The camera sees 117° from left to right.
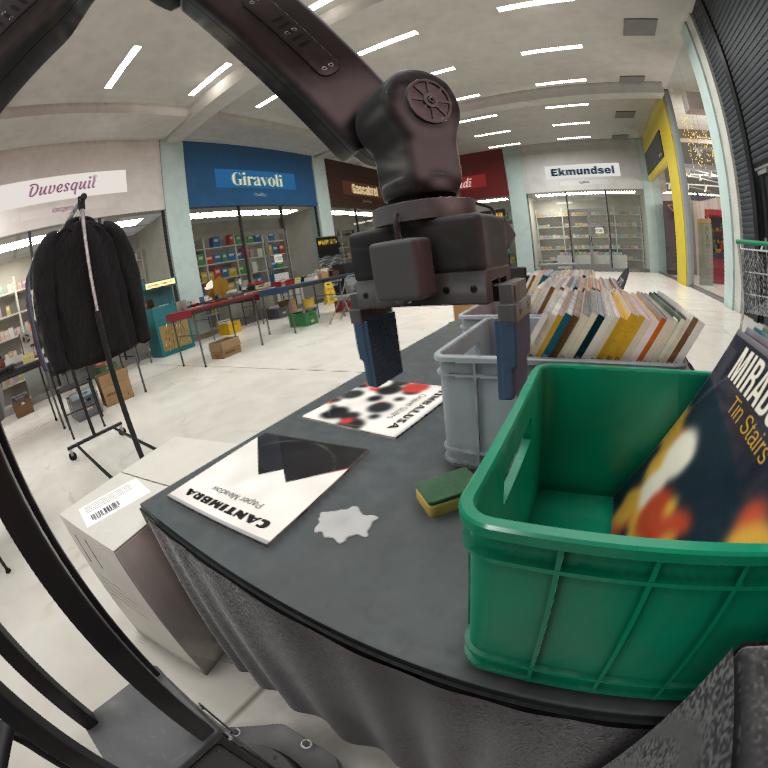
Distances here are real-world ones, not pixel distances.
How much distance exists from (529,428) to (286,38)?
46.9 centimetres

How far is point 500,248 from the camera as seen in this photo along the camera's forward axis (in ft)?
0.720

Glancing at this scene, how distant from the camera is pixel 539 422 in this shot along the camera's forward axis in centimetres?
49.8

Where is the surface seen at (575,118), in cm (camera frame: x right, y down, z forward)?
(559.5, -775.6, 801.1)

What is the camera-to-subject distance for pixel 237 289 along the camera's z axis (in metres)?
7.659

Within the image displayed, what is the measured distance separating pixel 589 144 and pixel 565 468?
14.475 meters

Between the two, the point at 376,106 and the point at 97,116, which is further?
the point at 97,116

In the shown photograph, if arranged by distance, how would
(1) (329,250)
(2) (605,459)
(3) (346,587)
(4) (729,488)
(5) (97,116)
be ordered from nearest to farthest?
(4) (729,488), (3) (346,587), (2) (605,459), (5) (97,116), (1) (329,250)

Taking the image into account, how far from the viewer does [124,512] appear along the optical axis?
0.714 meters

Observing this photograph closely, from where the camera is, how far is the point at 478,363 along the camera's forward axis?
22.89 inches

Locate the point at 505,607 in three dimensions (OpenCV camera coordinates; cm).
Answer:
(9.4, 17.3, 24.4)

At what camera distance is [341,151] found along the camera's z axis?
246 mm

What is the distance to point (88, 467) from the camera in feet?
6.778

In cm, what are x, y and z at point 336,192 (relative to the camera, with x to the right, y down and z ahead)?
(-155.2, -625.8, 1109.3)

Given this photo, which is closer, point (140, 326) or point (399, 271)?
point (399, 271)

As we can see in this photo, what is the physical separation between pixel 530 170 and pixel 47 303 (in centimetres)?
1436.1

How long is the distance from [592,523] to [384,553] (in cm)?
30.1

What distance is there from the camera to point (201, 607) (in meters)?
0.656

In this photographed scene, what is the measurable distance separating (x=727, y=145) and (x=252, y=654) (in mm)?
7049

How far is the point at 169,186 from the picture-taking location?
20.741ft

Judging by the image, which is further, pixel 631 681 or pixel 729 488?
pixel 729 488

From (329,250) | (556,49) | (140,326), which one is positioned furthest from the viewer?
(329,250)

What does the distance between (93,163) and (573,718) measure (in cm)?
864.6
